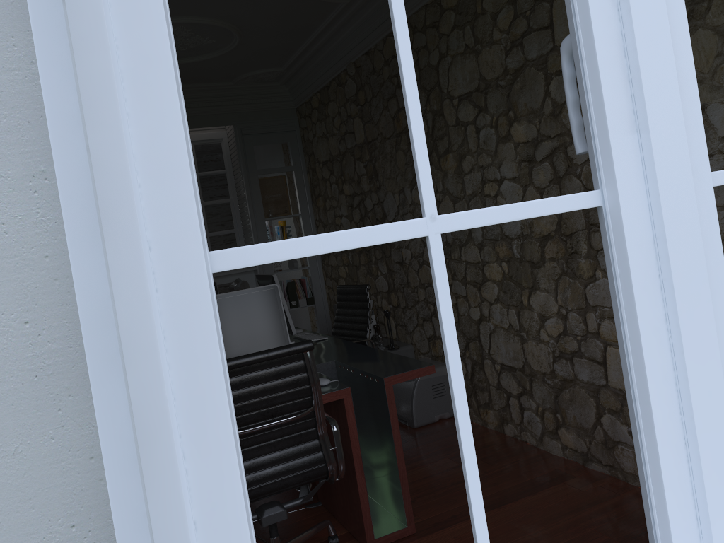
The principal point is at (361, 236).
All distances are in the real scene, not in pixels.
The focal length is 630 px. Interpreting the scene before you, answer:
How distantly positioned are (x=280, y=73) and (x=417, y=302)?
2.64m

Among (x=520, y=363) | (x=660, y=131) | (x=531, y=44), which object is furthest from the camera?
(x=520, y=363)

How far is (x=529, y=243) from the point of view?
3.43 m

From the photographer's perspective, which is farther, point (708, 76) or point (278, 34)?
point (278, 34)

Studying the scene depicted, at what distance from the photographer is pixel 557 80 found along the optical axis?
3.05 metres

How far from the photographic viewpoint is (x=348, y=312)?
15.1ft

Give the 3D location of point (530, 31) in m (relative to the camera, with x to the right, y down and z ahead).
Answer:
(0.86, -1.04, 3.18)

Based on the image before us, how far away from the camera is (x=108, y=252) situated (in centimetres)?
57

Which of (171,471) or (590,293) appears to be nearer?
(171,471)

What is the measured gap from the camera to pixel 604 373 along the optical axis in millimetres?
3065

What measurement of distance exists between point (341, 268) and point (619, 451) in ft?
11.3

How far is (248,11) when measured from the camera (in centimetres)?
426

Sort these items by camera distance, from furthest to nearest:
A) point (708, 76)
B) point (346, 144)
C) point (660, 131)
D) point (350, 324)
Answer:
1. point (346, 144)
2. point (350, 324)
3. point (708, 76)
4. point (660, 131)

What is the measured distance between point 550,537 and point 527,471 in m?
0.70

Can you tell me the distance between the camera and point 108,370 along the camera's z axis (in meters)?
0.57

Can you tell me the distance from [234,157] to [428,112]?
2907 millimetres

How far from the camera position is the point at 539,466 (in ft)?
11.1

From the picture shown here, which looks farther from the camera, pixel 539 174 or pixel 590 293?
pixel 539 174

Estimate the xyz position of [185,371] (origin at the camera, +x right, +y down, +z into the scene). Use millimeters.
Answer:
(-172, 132, 610)

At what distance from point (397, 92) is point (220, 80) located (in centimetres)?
211

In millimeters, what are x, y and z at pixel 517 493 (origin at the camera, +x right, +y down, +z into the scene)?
(771, 1273, 3097)

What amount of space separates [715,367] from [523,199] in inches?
103

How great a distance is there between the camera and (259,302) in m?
3.02
